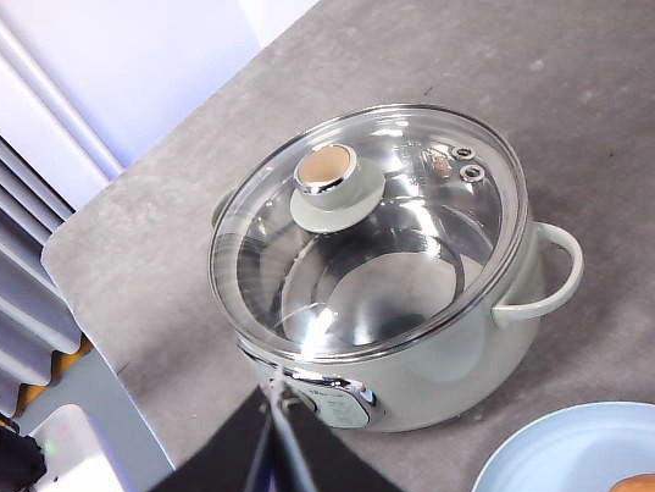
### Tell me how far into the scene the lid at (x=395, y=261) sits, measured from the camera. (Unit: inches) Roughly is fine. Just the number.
20

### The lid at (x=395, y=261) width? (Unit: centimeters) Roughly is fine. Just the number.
23

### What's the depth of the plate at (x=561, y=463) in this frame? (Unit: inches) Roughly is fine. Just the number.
15

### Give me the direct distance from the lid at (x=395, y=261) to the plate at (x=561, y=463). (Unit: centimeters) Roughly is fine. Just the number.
21

